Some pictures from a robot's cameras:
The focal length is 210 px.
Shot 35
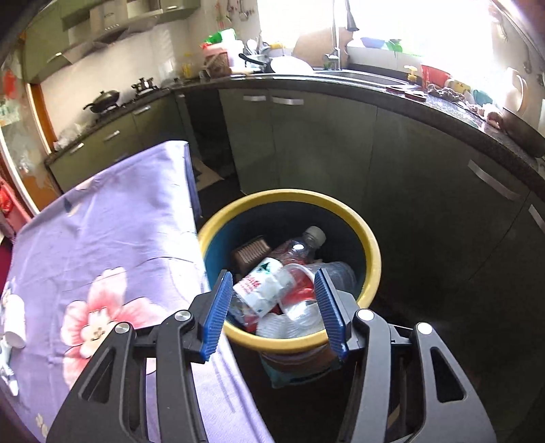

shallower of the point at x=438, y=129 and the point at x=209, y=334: The point at x=209, y=334.
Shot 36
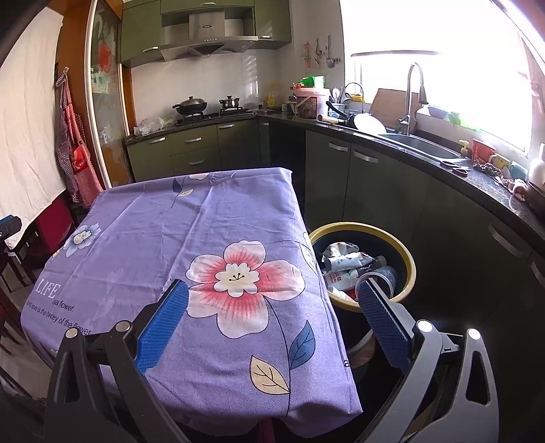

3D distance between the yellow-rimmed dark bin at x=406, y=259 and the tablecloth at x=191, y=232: 429 mm.
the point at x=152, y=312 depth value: 77 mm.
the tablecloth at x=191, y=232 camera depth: 381 mm.
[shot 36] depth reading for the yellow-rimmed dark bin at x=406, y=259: 354 mm.
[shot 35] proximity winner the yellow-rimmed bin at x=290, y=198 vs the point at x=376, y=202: The yellow-rimmed bin at x=290, y=198.
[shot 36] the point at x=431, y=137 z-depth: 827 mm.
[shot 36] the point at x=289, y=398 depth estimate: 149 mm.
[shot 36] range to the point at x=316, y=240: 436 mm.
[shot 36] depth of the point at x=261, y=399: 149 mm.
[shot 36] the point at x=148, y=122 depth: 1700 mm.
